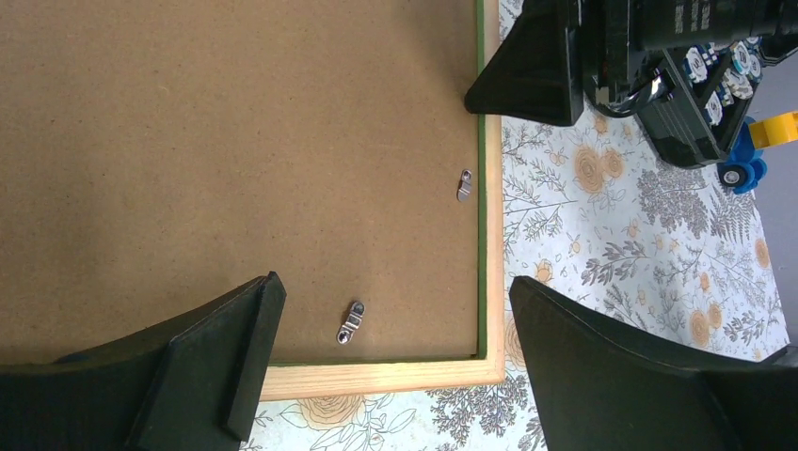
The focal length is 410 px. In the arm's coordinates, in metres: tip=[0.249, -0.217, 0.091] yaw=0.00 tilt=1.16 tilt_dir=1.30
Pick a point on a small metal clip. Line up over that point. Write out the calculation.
Small metal clip: at (353, 321)
Spot straight below the gripper: (324, 290)
Gap right in the image ≈ 0.016 m
Gap up in the image ≈ -0.016 m
Image right, in the arm's axes = (cos(yaw), sin(yaw)) = (cos(0.00), sin(0.00)) = (1.000, 0.000)
Image up, in the arm's axes = (-sin(yaw), cos(yaw)) = (0.000, 1.000)
Move = gap right × image right + gap up × image up = 0.016 × (1.000, 0.000) + (-0.016) × (0.000, 1.000) = (0.016, -0.016) m
New position = tip + move = (0.249, -0.217) + (0.016, -0.016) = (0.265, -0.233) m
Distance to move = √(0.016² + (-0.016)²) = 0.023 m
Lined up already (within 0.02 m)? 0.023 ≥ 0.02, so no
